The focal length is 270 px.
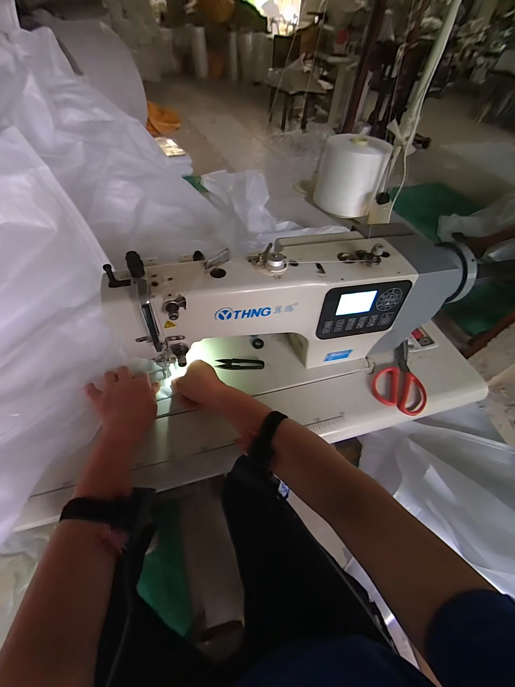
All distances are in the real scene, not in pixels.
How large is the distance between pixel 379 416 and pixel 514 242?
2.486 meters

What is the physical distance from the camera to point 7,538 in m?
0.397

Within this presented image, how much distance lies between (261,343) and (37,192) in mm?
453

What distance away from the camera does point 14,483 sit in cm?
38.2

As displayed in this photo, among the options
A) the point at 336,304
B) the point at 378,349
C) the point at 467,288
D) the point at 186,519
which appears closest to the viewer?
the point at 336,304

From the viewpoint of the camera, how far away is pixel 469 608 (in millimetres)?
214

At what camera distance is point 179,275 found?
1.214 feet

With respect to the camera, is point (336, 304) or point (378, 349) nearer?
point (336, 304)

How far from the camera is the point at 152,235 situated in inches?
34.31

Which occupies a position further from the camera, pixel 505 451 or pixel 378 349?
pixel 505 451

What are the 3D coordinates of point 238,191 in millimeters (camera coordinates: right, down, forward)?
(-125, -1010, 1808)

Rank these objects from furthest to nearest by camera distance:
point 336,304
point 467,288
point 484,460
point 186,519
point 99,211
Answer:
1. point 186,519
2. point 99,211
3. point 484,460
4. point 467,288
5. point 336,304

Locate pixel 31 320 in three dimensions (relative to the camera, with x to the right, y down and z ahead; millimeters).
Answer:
(-381, -39, 460)

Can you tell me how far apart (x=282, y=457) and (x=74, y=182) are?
2.980 feet

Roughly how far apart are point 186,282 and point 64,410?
0.932ft

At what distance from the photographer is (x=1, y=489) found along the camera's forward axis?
0.375 metres

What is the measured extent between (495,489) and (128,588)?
78.8 centimetres

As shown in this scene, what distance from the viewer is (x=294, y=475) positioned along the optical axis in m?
0.340

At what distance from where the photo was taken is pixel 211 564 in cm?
94.2

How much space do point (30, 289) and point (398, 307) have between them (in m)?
0.616

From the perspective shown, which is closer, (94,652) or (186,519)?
(94,652)

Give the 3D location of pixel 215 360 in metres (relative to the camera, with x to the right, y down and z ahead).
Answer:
(-0.087, 0.036, 0.559)

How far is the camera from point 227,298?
372 millimetres
